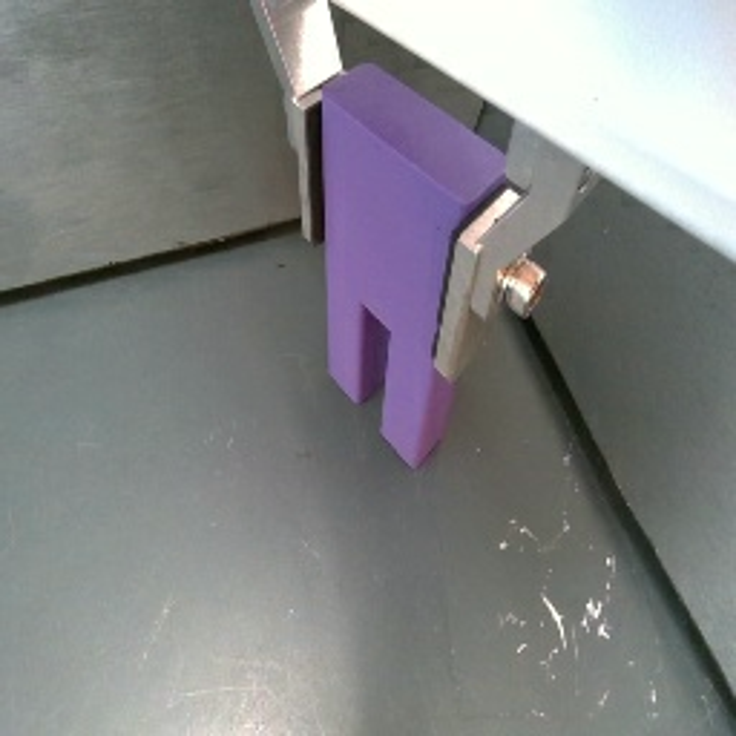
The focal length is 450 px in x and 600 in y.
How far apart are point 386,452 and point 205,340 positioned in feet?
0.311

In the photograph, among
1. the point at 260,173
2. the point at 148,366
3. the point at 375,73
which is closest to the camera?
the point at 375,73

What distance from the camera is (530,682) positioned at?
0.152 m

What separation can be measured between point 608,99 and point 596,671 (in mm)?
147

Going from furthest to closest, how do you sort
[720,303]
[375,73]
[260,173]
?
[260,173]
[720,303]
[375,73]

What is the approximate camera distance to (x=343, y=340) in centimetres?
18.8

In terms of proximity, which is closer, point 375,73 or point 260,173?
point 375,73

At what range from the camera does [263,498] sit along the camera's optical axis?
17.9 cm

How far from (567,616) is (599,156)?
0.448 ft

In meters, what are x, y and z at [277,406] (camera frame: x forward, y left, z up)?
(0.198, 0.036, -0.012)

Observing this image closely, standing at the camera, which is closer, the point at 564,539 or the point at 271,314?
the point at 564,539

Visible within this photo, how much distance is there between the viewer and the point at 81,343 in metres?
0.209

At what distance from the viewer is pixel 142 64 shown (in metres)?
0.210

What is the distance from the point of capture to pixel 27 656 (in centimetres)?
15.1

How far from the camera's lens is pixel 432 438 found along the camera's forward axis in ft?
0.598

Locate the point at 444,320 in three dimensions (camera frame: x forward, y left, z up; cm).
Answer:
(12.6, -2.4, 1.1)

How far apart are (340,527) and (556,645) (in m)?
0.083

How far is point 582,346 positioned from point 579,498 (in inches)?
1.92

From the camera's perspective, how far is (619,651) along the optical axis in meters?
0.157

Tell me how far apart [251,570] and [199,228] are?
13.4cm

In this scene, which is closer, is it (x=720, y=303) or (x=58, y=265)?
(x=720, y=303)

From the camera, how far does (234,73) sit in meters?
0.220

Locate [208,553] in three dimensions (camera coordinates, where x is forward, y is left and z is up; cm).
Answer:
(16.8, 5.7, -5.1)
